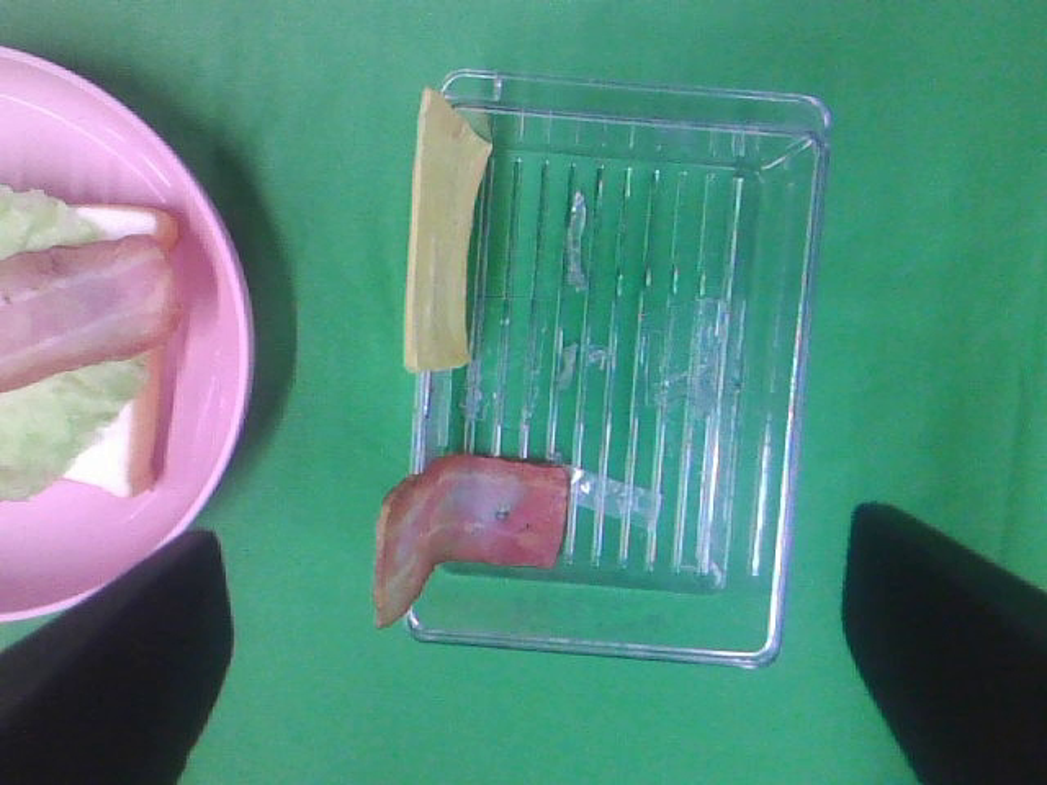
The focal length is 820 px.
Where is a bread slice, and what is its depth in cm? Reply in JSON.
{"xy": [118, 465], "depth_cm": 30.7}
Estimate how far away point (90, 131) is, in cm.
30.9
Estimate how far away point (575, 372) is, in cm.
33.0
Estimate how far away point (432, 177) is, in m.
0.26
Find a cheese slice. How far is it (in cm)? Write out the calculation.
Position in the image: (452, 154)
Opposite edges: (430, 370), (456, 113)
Size in the image = sqrt((456 - 430)^2 + (370 - 113)^2) = 258 px
Real size ≈ 8.6 cm
Depth = focal length * real size / size in the image = 820 * 8.6 / 258 = 27.3 cm
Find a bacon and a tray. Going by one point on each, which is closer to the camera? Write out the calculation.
Bacon: pixel (89, 303), depth ≈ 29.7 cm
Tray: pixel (645, 252), depth ≈ 32.7 cm
Depths: 29.7 < 32.7
Closer to the camera: bacon
